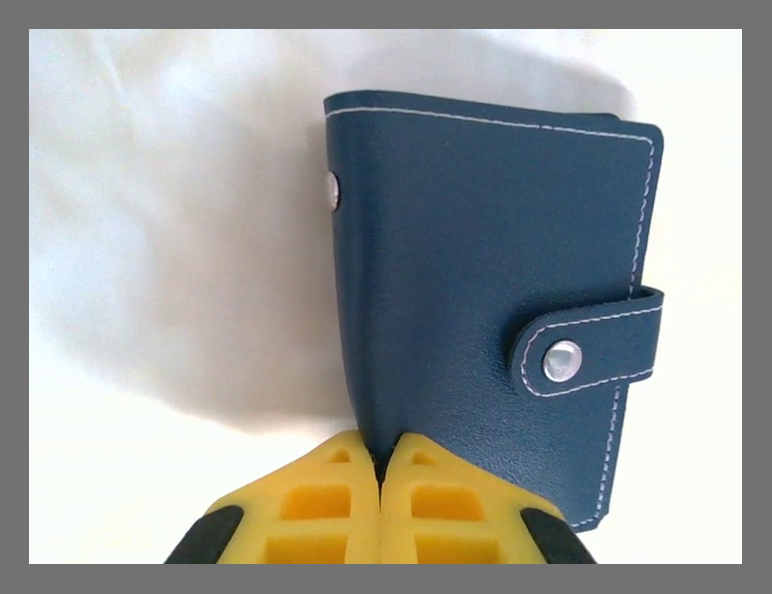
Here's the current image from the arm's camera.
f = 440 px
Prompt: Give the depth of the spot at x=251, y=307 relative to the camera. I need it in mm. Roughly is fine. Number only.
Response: 96

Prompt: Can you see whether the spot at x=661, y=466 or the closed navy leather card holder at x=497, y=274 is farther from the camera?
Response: spot at x=661, y=466

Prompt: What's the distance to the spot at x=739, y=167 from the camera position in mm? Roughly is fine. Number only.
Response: 121

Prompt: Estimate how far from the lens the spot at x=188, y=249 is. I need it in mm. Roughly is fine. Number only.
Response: 90

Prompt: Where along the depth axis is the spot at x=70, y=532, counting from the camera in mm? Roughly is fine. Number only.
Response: 96

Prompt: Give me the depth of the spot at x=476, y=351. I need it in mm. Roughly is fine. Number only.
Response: 91

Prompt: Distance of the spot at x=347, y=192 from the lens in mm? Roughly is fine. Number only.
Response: 76

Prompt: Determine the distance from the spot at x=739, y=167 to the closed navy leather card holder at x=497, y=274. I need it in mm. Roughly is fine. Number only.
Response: 89

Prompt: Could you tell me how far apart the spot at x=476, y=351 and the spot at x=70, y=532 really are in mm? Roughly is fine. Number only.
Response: 98

